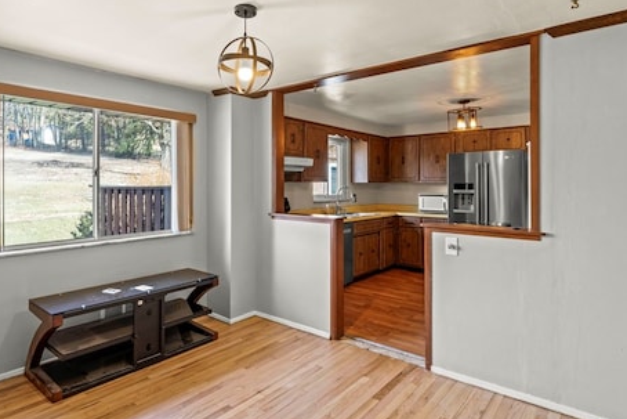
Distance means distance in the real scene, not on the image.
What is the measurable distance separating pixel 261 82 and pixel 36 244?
2.29m

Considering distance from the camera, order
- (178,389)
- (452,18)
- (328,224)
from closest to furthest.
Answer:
(452,18) → (178,389) → (328,224)

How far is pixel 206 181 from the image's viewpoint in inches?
179

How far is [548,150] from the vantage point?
285cm

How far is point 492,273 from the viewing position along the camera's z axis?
10.2ft

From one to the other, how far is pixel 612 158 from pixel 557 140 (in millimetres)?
302

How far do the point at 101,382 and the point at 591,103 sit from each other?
11.9 ft

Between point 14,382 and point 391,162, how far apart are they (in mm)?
5833

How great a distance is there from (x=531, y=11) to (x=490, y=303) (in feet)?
6.00

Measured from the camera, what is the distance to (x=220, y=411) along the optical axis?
2819 mm

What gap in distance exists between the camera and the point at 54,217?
138 inches

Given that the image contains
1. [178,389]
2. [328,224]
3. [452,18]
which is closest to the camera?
[452,18]

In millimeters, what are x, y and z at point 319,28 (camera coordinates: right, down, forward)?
(36, -1123, 2752)

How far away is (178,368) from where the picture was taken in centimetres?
339

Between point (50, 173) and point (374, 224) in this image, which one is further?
point (374, 224)

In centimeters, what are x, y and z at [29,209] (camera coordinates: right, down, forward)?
(-218, 0, 335)

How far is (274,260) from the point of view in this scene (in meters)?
4.48

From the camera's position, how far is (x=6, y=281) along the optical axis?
3.14m

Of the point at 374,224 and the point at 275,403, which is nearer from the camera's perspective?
the point at 275,403

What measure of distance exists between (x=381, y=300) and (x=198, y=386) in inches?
104

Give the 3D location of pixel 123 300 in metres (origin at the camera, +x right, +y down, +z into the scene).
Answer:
(-1.39, 0.66, 3.27)

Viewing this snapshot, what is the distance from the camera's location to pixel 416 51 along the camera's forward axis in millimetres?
3204
